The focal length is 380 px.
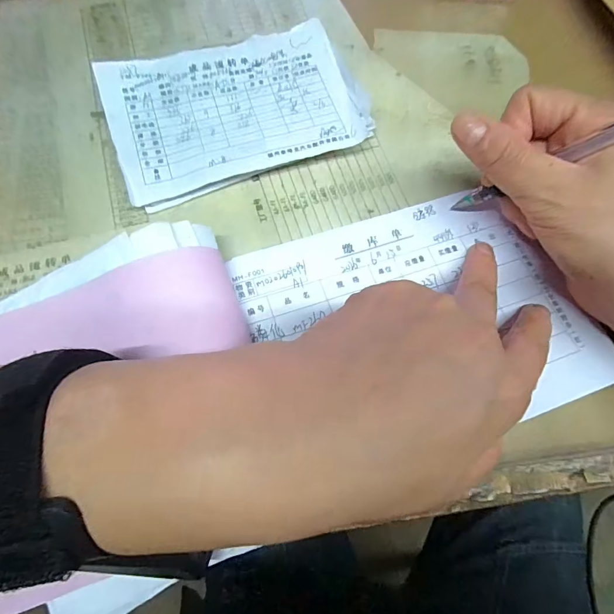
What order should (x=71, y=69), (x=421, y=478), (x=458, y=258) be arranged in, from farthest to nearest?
1. (x=71, y=69)
2. (x=458, y=258)
3. (x=421, y=478)

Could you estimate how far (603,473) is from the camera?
193 millimetres

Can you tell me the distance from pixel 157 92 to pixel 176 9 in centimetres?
8.9

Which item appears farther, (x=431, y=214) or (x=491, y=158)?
(x=431, y=214)

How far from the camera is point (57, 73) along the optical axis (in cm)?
25.5

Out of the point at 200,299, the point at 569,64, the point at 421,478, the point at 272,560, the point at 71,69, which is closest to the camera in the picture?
the point at 421,478

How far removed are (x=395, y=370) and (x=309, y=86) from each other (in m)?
0.21

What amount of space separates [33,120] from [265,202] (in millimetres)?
162

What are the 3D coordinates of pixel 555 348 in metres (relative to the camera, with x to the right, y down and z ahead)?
(0.131, 0.022, 0.202)

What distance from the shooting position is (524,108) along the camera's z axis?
18.5 cm

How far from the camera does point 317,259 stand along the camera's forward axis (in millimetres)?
215

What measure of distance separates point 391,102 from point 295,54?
0.07 m

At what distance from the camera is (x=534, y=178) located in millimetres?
175

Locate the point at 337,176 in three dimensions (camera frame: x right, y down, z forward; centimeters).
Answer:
(1.9, -8.2, 24.0)

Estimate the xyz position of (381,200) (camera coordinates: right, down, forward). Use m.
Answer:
(0.046, -0.066, 0.237)

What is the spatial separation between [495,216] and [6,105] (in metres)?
0.32

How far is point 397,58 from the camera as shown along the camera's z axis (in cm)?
27.6

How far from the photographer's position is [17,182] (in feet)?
0.76

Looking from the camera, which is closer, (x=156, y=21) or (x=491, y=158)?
(x=491, y=158)

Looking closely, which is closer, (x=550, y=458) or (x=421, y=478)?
(x=421, y=478)

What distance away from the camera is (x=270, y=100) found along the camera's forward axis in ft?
0.81

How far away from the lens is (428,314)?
0.14m

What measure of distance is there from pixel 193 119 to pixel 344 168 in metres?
0.10
